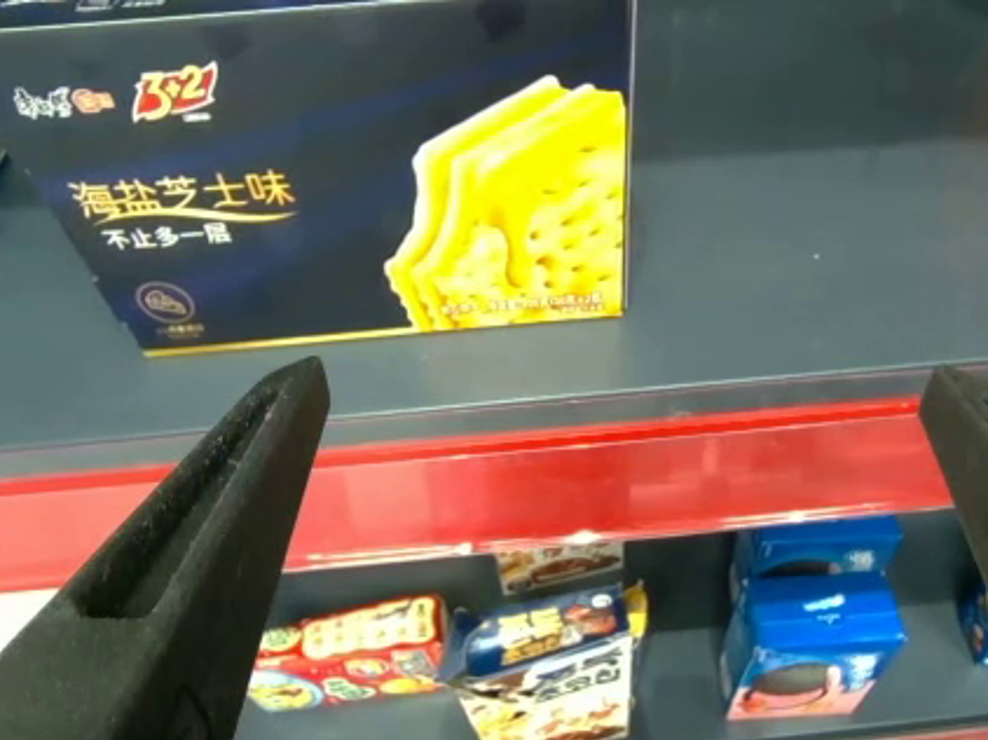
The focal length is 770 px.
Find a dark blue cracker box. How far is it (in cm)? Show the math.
Pixel: (354, 174)
Endpoints: (31, 176), (626, 176)
Apparent size = 626 - 31 = 595 px
Real size ≈ 15.7 cm
Depth = focal length * real size / apparent size = 770 * 15.7 / 595 = 20.3 cm
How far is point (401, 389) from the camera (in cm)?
23.3
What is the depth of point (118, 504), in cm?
22.7
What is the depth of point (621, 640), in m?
0.449
